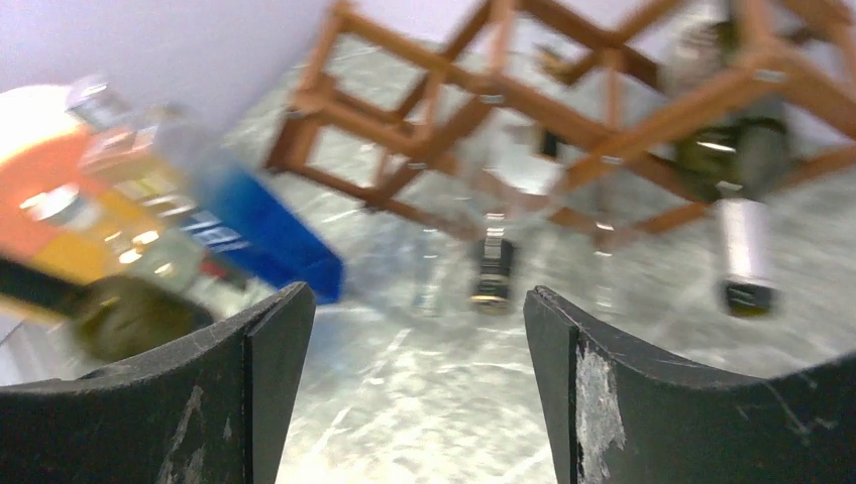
Input: What are the coordinates, in cm, of the wine bottle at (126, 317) in a camera-centered frame with axes x right, y up, z forward?
Output: -23.7, -5.9, 33.3
